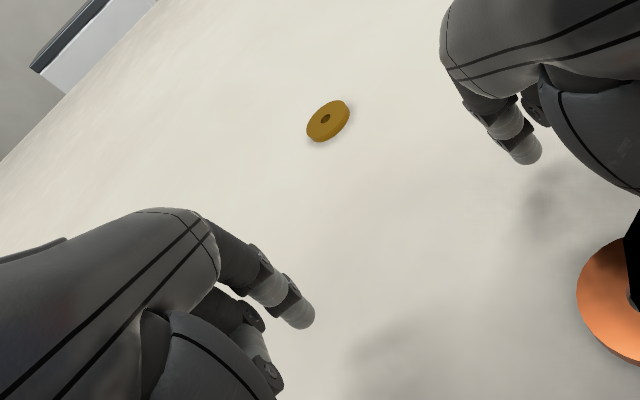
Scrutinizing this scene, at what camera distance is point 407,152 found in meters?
0.25

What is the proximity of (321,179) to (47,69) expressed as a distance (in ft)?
7.39

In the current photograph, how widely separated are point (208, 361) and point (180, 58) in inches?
26.48

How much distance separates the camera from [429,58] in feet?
0.95

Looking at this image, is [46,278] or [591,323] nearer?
[46,278]

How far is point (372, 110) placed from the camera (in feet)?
0.97

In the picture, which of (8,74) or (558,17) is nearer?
(558,17)

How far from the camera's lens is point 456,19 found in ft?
0.34

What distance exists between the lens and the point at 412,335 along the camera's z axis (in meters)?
0.19

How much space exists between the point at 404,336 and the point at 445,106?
13.3cm

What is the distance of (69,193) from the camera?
623 mm

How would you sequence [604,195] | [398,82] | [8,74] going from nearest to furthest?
[604,195] < [398,82] < [8,74]

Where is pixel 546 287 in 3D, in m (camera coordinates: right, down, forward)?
(0.083, 0.032, 0.165)

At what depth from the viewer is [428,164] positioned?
0.24 m

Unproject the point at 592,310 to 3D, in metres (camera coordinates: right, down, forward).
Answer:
(0.088, 0.036, 0.146)

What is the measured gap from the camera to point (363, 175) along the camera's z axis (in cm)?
26.3

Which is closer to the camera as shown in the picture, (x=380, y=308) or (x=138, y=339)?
(x=138, y=339)

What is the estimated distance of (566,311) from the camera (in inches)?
6.14

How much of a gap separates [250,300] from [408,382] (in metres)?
0.11

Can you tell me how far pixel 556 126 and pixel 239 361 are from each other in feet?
0.24

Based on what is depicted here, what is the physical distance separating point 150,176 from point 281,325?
298 millimetres

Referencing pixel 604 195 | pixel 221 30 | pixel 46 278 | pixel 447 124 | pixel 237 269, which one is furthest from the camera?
pixel 221 30

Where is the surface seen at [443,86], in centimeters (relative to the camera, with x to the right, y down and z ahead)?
(7.3, -6.7, 26.5)
